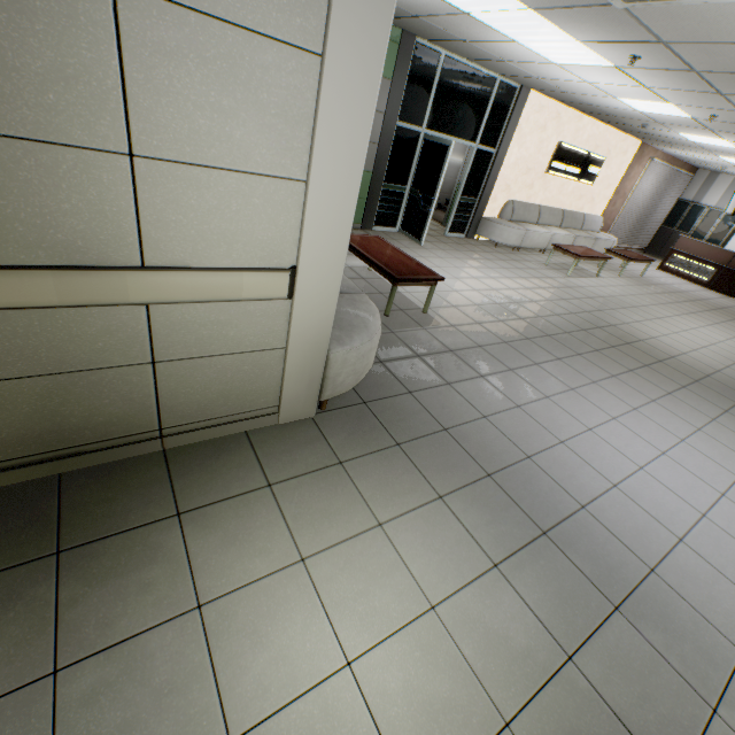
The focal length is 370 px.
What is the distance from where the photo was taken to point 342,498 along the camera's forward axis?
7.47 feet

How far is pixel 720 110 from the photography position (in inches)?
225

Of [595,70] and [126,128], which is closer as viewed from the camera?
[126,128]

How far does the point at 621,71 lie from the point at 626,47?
1.19m

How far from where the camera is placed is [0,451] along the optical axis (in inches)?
70.7

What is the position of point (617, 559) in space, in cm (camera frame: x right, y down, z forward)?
(161, 124, 237)

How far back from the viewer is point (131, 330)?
179 centimetres

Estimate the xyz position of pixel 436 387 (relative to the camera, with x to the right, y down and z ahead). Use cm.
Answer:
(67, 19, 354)

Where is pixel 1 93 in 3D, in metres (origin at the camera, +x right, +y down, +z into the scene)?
(-1.16, -0.87, 1.16)

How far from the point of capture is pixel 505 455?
117 inches

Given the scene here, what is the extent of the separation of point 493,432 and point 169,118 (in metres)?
2.96

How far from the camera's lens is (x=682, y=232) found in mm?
14250

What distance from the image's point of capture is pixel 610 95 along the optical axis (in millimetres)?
6723

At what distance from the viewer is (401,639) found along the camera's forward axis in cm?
172

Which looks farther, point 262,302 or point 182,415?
point 182,415

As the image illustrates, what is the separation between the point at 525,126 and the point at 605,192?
5.07 meters

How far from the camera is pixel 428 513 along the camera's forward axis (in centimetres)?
233

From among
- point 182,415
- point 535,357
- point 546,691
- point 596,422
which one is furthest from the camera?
point 535,357

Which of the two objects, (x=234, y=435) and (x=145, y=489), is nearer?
(x=145, y=489)

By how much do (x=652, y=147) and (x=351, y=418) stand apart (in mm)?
14758

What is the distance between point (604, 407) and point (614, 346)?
84.5 inches

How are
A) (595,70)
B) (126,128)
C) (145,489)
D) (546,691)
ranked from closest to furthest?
(126,128)
(546,691)
(145,489)
(595,70)

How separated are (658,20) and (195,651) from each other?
19.2 feet
